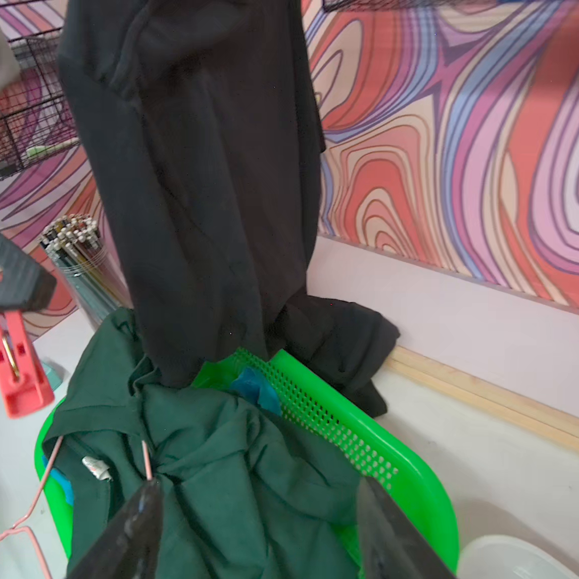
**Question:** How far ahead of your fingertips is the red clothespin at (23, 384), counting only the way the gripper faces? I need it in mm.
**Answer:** Roughly 45 millimetres

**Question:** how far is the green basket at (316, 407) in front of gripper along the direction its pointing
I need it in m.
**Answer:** Roughly 0.223 metres

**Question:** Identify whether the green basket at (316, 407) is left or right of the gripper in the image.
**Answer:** Right

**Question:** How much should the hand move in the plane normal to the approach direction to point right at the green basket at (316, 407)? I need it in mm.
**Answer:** Right 58 millimetres, then down 174 millimetres

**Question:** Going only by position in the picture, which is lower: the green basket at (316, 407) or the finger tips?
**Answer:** The finger tips

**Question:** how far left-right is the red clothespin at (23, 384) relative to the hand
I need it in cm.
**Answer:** Left 9.7 centimetres

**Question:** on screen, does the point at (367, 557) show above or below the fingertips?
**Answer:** Below

